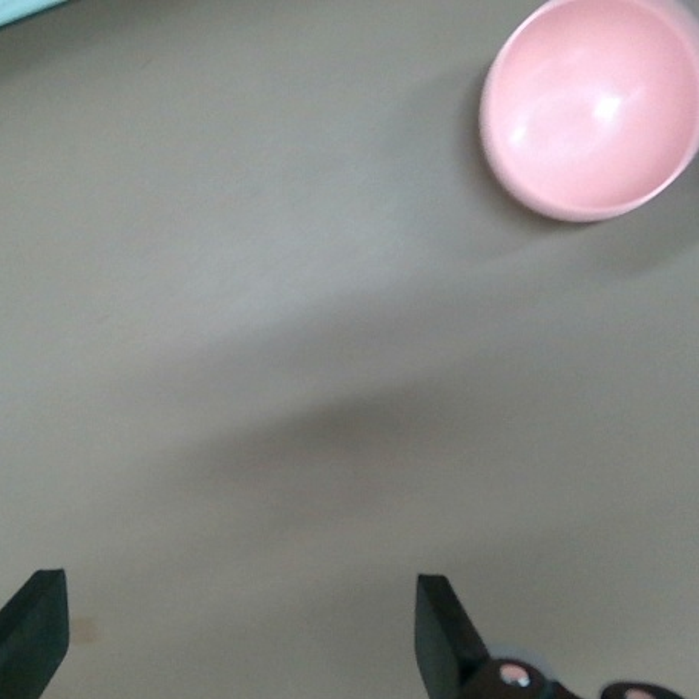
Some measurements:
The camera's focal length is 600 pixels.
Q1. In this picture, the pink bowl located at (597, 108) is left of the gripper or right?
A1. Easy: right.

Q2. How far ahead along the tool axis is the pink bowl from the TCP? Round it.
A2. About 10 inches along the axis.

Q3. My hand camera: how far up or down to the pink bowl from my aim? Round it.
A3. 8 inches up relative to the gripper axis.

